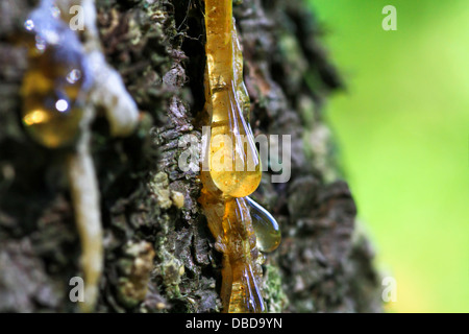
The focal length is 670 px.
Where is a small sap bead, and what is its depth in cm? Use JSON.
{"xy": [232, 149], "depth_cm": 15.1}
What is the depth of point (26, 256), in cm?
12.1
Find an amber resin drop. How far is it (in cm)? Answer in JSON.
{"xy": [53, 80], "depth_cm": 12.1}
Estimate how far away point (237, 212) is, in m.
0.157
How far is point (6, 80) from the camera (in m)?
0.118
